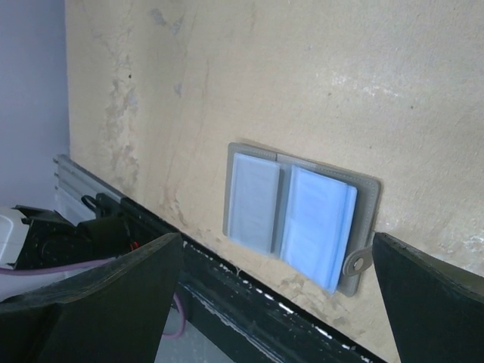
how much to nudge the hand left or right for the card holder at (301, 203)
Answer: right by 0.8 inches
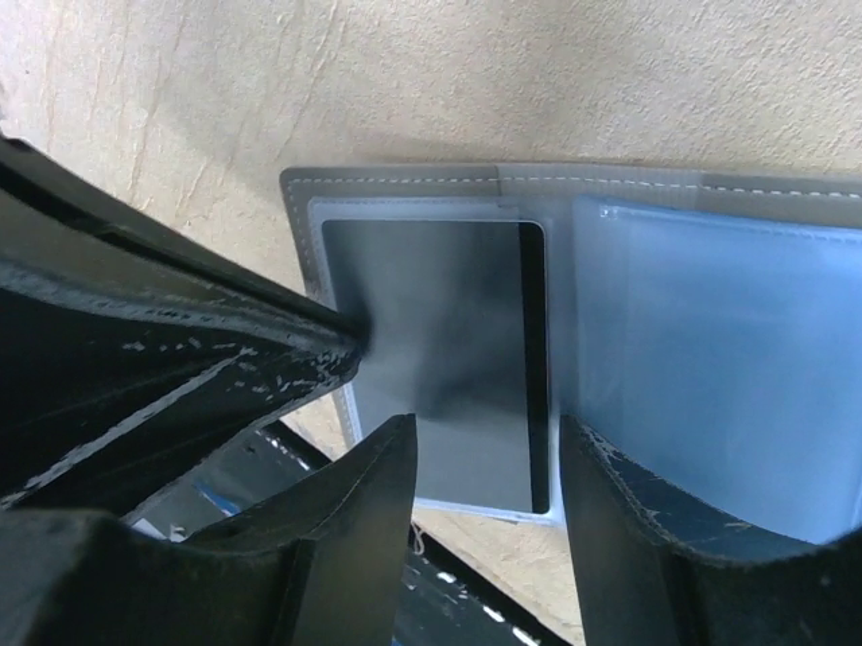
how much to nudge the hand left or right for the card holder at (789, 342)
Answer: right by 2.4 inches
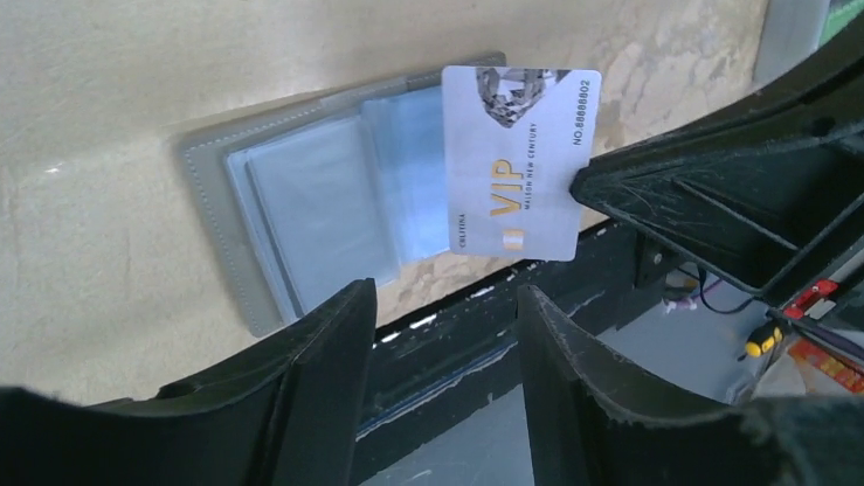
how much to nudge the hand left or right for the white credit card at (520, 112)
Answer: right by 1.0 inches
